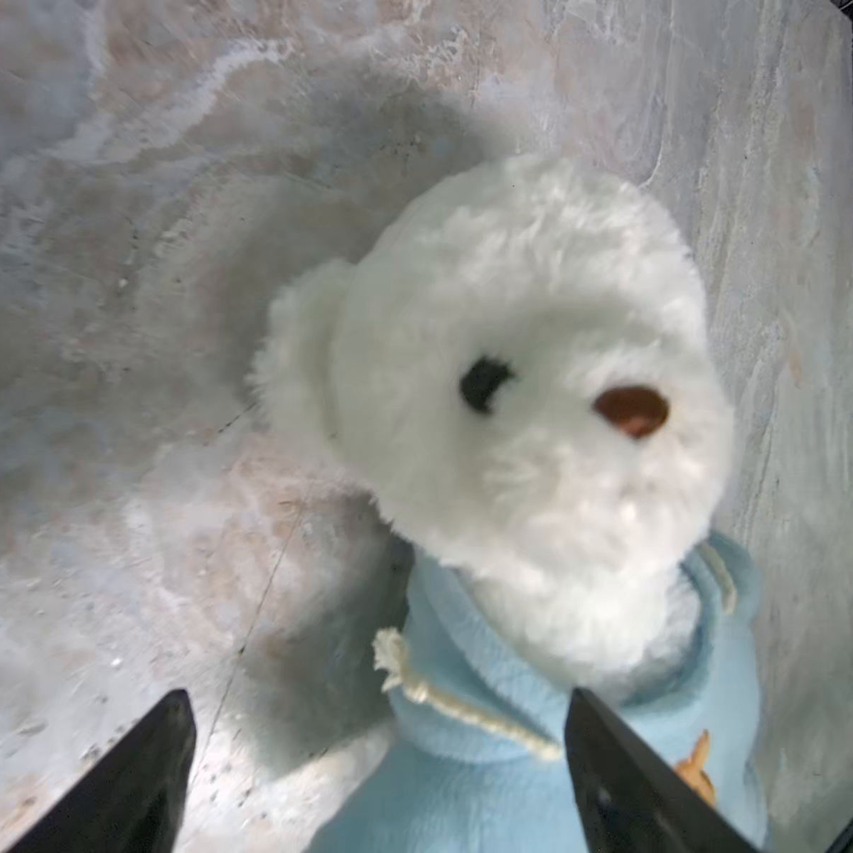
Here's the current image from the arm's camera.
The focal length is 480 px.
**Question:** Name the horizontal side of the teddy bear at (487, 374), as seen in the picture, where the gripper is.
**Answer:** left

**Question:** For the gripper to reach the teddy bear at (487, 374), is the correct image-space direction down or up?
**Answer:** up

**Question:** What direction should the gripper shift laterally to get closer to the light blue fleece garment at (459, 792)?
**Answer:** right

